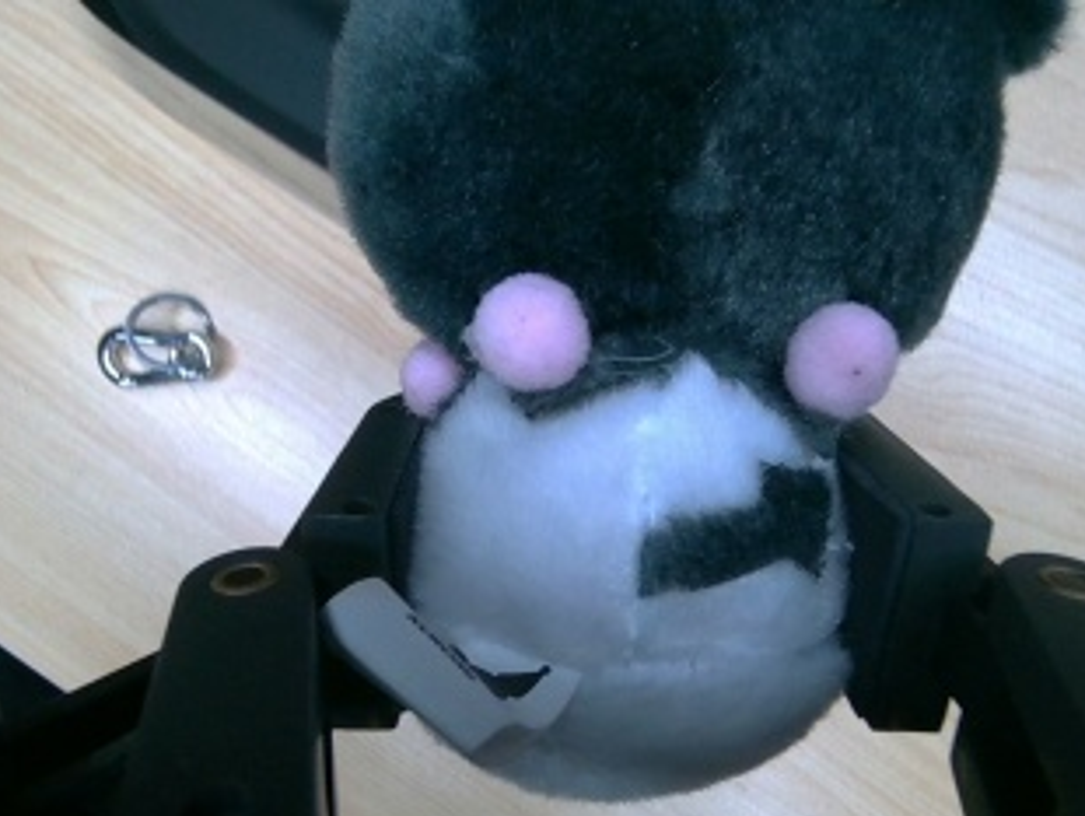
**Question:** quick check: the small plush toy at <649, 316> or the silver clasp at <159, 337> closer to cam?
a. the small plush toy b. the silver clasp
**Answer:** a

**Question:** How much is the width of the silver clasp at <159, 337>?
a. 9 centimetres b. 4 centimetres
**Answer:** b

**Question:** How far is the small plush toy at <649, 316> located from the silver clasp at <159, 337>?
a. 27 centimetres b. 40 centimetres c. 18 centimetres d. 12 centimetres
**Answer:** a

